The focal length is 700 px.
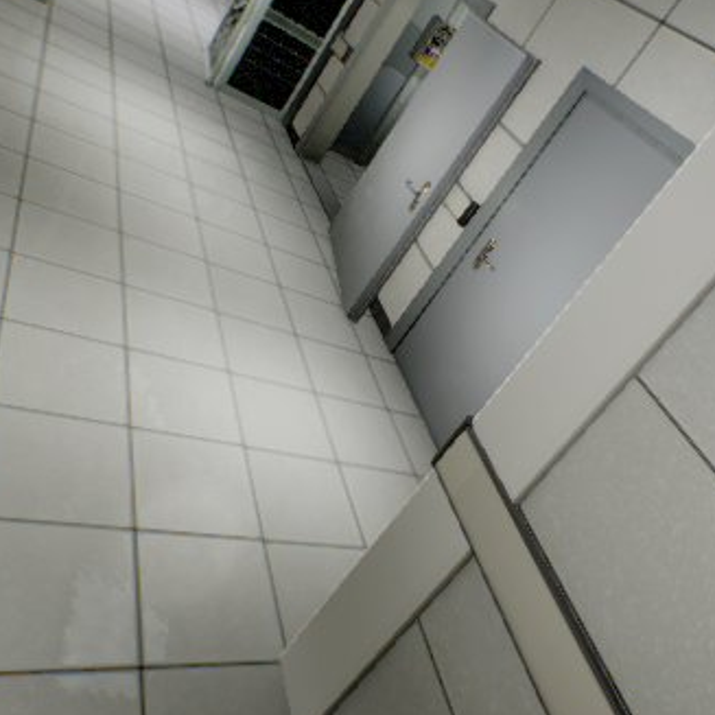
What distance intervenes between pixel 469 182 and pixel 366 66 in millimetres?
2496

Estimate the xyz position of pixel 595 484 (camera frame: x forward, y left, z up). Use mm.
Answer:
(1689, -591, -307)

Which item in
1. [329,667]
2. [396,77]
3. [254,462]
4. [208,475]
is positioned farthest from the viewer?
[396,77]

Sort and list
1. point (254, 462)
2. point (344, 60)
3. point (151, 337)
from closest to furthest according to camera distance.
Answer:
1. point (254, 462)
2. point (151, 337)
3. point (344, 60)

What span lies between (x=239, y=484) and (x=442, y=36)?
18.6 ft

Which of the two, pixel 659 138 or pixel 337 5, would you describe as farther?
pixel 337 5

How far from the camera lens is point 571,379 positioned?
178 cm

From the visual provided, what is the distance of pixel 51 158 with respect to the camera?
4325mm

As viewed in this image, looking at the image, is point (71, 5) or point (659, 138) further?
point (71, 5)

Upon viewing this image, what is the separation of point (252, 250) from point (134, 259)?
38.7 inches

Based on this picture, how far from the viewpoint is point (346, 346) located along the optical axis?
4497 mm

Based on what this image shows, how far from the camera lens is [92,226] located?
4016 millimetres

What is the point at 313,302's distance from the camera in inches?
185

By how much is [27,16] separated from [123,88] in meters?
0.96

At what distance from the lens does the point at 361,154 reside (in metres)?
7.71

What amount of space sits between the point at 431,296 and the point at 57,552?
2660 mm

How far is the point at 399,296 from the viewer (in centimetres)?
485

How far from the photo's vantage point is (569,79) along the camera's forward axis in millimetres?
3907

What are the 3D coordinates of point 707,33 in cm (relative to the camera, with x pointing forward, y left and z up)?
(314, -175, 163)

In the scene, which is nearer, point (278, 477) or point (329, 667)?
point (329, 667)

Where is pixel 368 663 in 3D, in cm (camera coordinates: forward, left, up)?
(220, -5, -90)

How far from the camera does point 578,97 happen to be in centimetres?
378

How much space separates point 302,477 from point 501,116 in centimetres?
232
